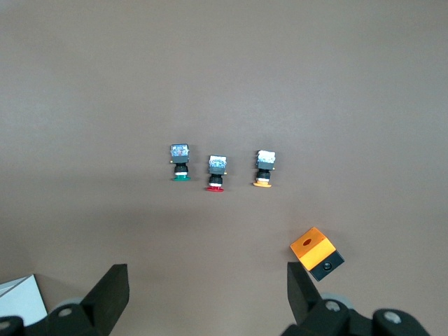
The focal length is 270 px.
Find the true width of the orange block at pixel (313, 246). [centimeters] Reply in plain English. The real width of the orange block at pixel (313, 246) is roughly 6.9 centimeters.
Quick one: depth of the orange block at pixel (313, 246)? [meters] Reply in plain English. In this image, the depth of the orange block at pixel (313, 246) is roughly 0.547 meters.
